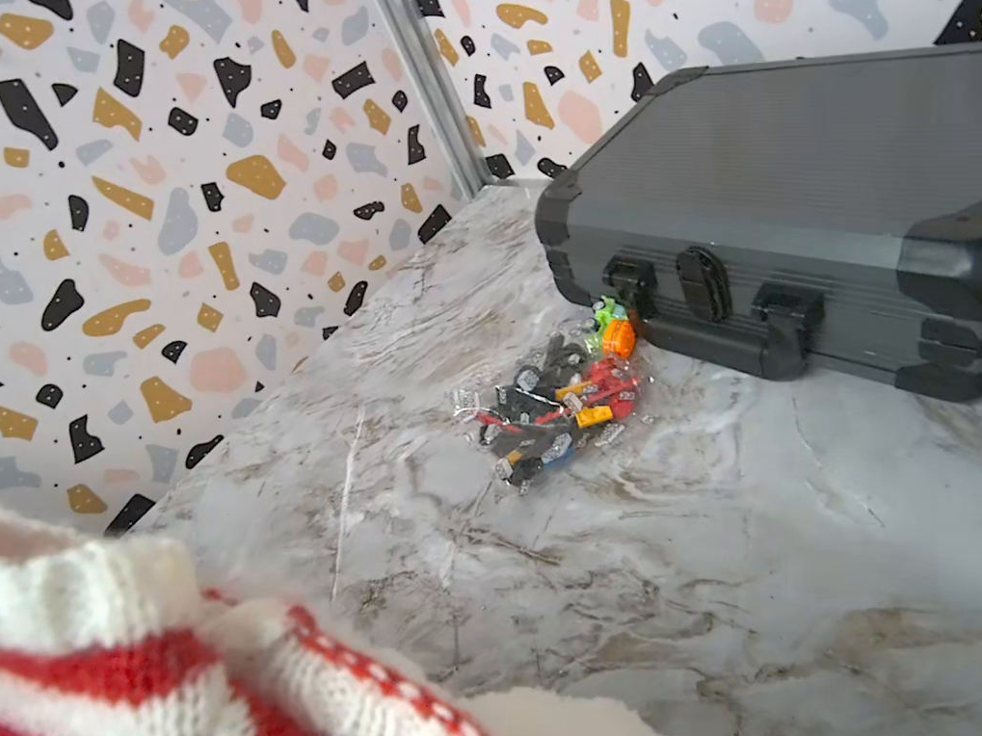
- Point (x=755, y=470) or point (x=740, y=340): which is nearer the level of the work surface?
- Point (x=755, y=470).
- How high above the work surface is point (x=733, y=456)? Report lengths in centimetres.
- Roughly 0.0 centimetres.
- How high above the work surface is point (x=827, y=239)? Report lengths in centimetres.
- Roughly 9.5 centimetres.
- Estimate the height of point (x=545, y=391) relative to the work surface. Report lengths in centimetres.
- Roughly 3.1 centimetres.
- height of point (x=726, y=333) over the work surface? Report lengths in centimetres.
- Roughly 2.7 centimetres.
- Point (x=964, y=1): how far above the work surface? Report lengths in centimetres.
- Roughly 10.7 centimetres.
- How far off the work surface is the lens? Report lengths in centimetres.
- Roughly 32.1 centimetres.
